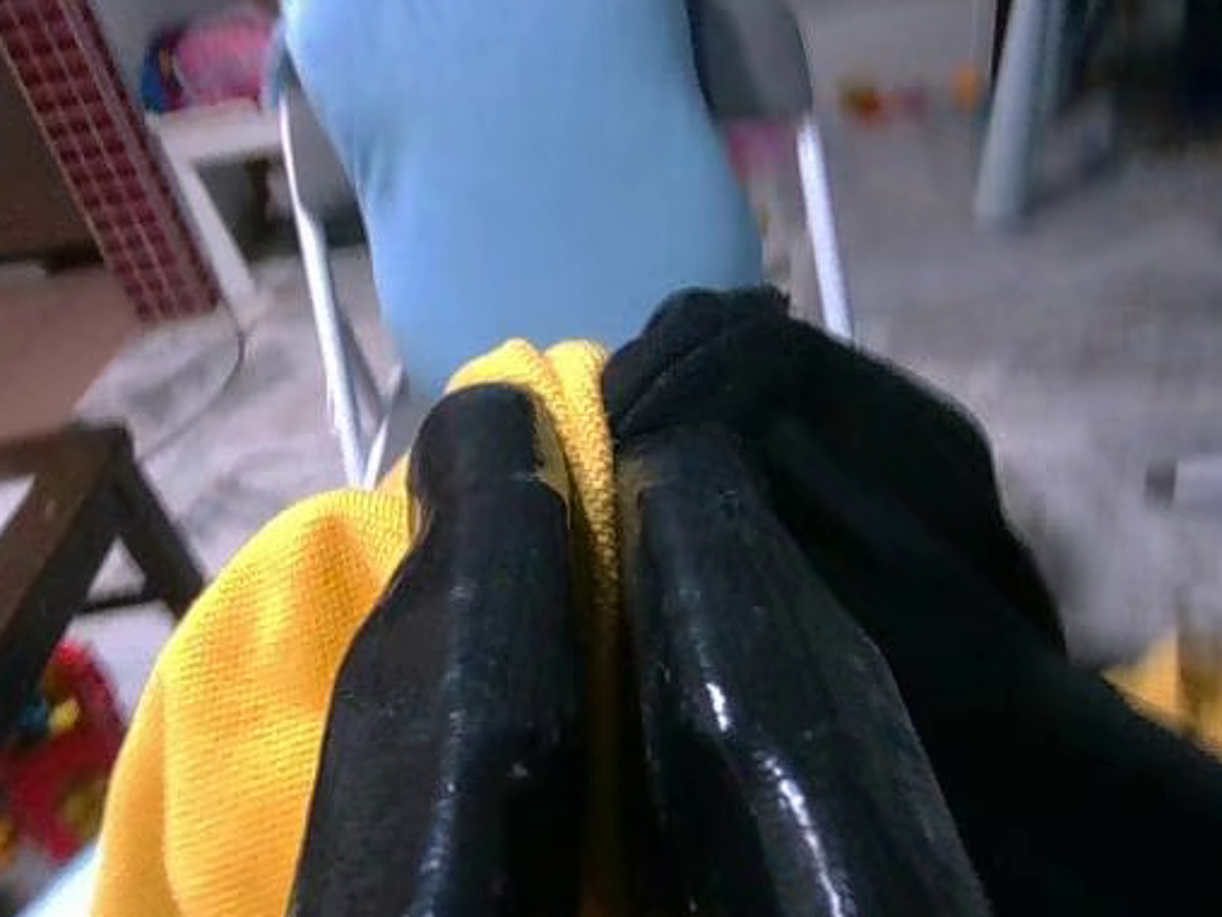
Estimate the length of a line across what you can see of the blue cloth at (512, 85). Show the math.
Physical size ~ 28.8 cm
Opposite edges: (331, 135), (688, 38)
Size in pixels = sqrt((688 - 331)**2 + (135 - 38)**2) = 370 px
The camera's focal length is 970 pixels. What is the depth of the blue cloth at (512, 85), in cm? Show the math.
Depth = focal length * physical size / size in pixels = 970 * 28.8 / 370 = 75.5 cm
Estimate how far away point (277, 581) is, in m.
0.101
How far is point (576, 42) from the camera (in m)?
0.719
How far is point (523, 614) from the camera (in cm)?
6.3
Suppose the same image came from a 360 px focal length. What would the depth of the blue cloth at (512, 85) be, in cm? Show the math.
Depth = focal length * physical size / size in pixels = 360 * 28.8 / 370 = 28.0 cm
